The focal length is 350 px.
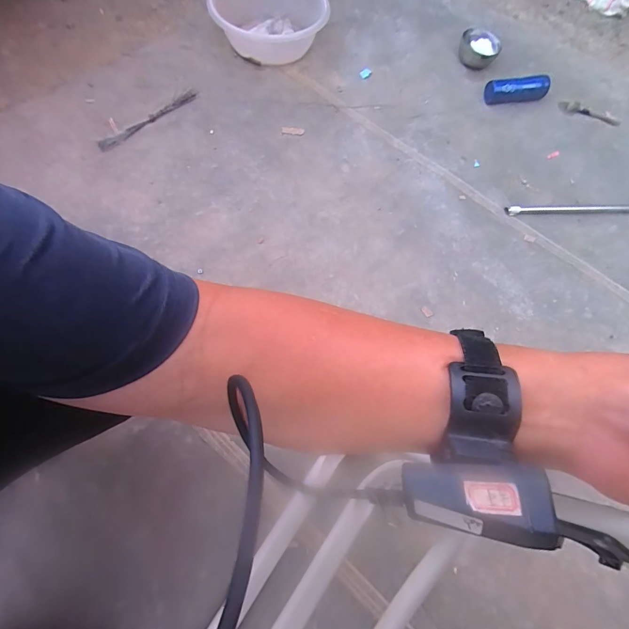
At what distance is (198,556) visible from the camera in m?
0.551

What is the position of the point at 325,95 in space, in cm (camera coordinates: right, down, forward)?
(3.1, -62.2, 100.4)

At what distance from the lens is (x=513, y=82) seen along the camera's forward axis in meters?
1.004

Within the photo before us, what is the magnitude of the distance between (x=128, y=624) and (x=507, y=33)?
5.727 feet

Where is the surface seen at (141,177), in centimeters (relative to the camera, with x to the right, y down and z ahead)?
(-41.5, -32.8, 85.1)

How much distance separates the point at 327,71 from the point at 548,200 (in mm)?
732

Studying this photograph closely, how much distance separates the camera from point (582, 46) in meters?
1.148

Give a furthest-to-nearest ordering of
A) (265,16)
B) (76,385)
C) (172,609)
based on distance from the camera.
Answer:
(265,16) → (172,609) → (76,385)

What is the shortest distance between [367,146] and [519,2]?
0.909 meters

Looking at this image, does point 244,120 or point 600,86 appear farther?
point 600,86

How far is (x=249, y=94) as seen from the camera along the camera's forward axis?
1.006 metres

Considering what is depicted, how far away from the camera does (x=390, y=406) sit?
202mm

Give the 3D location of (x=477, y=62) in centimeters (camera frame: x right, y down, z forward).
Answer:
(48.7, -75.1, 105.6)

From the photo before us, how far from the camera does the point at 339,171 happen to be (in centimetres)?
89.8

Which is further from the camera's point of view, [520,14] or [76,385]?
[520,14]

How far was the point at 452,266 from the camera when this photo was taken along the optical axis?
2.643 feet

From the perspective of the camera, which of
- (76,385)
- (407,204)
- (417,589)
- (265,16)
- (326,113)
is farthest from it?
(265,16)

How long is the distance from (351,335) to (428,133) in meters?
0.964

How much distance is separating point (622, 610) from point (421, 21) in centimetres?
155.1

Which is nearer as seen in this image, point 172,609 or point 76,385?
point 76,385

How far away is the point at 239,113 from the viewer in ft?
3.102

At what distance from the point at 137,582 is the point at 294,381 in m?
0.560

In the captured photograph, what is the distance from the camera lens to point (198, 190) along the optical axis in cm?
85.6
